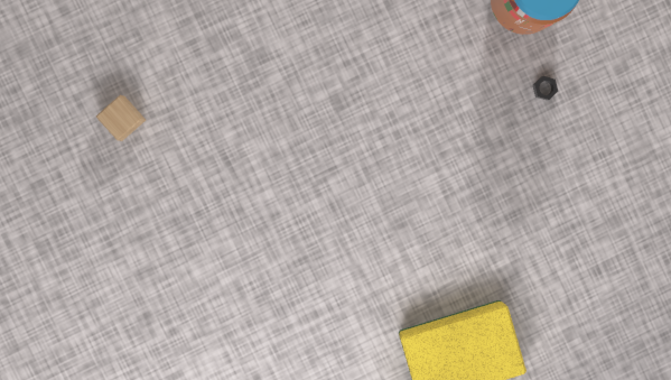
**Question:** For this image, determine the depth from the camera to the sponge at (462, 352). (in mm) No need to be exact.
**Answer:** Approx. 942mm.

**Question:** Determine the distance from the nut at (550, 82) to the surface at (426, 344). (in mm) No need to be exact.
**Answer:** Approx. 257mm.

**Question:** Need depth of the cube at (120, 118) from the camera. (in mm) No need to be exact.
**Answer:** Approx. 932mm.

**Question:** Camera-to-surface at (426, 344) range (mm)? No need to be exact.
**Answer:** Approx. 941mm.

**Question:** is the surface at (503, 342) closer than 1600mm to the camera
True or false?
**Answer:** True.

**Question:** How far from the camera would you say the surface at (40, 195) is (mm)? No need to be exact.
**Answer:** Approx. 961mm.

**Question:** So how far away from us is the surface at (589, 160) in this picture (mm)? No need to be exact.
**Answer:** Approx. 972mm.

